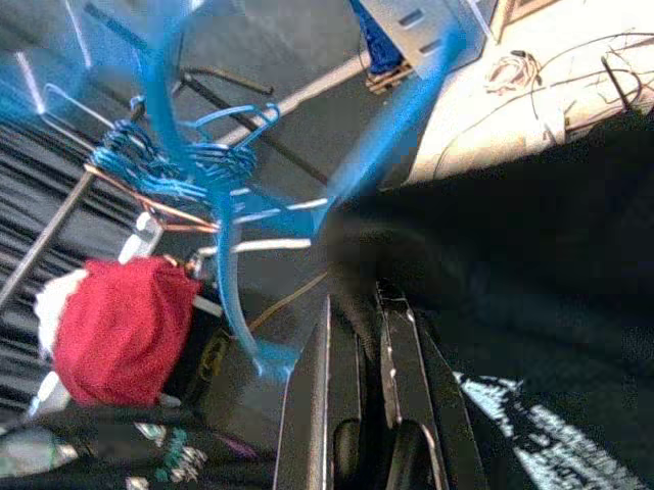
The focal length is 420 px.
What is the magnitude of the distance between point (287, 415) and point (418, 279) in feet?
0.140

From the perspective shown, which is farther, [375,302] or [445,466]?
[375,302]

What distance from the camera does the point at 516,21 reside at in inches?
42.35

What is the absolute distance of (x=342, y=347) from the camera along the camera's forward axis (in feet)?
0.245

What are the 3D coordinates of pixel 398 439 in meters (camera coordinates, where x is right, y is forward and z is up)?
(0.010, 0.062, -0.030)

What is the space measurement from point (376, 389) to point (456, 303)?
38 mm

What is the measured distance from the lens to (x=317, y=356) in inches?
2.94

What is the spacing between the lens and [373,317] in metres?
0.081

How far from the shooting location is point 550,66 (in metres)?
0.952

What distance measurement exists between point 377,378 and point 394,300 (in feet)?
0.059

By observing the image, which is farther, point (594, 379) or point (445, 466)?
point (594, 379)

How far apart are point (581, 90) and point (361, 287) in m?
1.020

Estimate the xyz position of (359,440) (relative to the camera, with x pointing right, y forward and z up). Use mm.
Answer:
(4, 62, -30)

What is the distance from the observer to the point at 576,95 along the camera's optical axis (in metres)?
0.891

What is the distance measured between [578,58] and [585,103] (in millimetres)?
121

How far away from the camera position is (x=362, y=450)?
0.062 meters

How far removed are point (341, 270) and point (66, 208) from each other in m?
0.595

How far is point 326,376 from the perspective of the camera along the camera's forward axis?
70 millimetres

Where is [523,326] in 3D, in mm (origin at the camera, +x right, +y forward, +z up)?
(49, 104, -21)

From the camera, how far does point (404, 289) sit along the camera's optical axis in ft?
0.309
